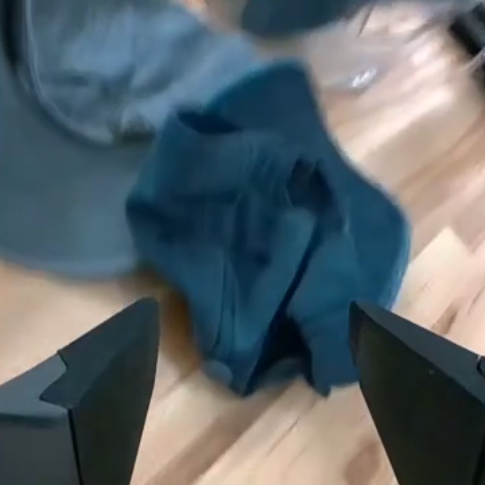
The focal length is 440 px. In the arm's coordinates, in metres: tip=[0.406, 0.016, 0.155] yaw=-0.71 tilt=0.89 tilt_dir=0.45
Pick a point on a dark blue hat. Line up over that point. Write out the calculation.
Dark blue hat: pixel (274, 256)
Going straight down, the gripper lands at: (121, 392)
Offset right in the image ≈ 0.075 m
Offset up in the image ≈ 0.077 m
Image right, in the arm's axes = (cos(yaw), sin(yaw)) = (cos(-0.71), sin(-0.71)) = (0.758, -0.652)
Image up, in the arm's axes = (-sin(yaw), cos(yaw)) = (0.652, 0.758)
Move = offset right × image right + offset up × image up = 0.075 × (0.758, -0.652) + 0.077 × (0.652, 0.758) = (0.107, 0.009) m
Target = tip + move = (0.406, 0.016) + (0.107, 0.009) = (0.513, 0.025) m
Length of the move = √(0.107² + 0.009²) = 0.107 m
Lined up before moving (within 0.02 m)? 0.107 ≥ 0.02, so no
